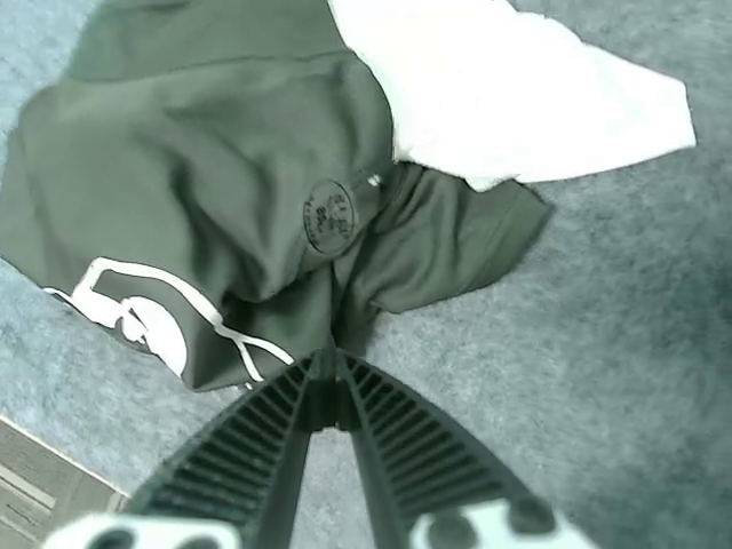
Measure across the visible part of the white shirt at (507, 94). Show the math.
Actual span ≈ 14.0 cm
Endpoints: (387, 94), (685, 94)
Apparent span = 685 − 387 = 298 px
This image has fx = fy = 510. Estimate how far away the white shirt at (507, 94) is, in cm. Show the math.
Distance from the camera = focal length × actual span ÷ apparent span = 510 × 14.0 ÷ 298 = 24.0 cm
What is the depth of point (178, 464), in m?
0.089
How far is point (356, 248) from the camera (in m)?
0.236
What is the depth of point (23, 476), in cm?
106.2
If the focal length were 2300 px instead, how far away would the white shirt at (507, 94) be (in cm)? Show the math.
Distance from the camera = focal length × actual span ÷ apparent span = 2300 × 14.0 ÷ 298 = 108.1 cm
